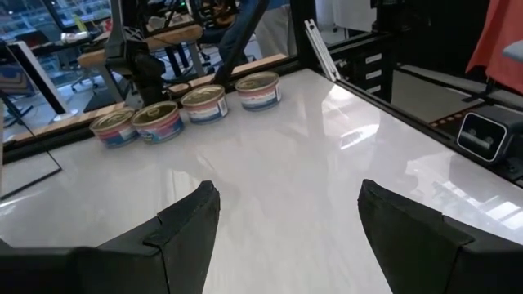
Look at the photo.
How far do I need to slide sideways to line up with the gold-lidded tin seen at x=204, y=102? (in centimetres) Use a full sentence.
Taken left-right from the claw, the gold-lidded tin seen at x=204, y=102 is located 12.0 centimetres left.
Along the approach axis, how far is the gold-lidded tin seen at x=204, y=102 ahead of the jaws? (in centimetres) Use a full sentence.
The fingertips would draw even with the gold-lidded tin seen at x=204, y=102 after a forward move of 38.4 centimetres.
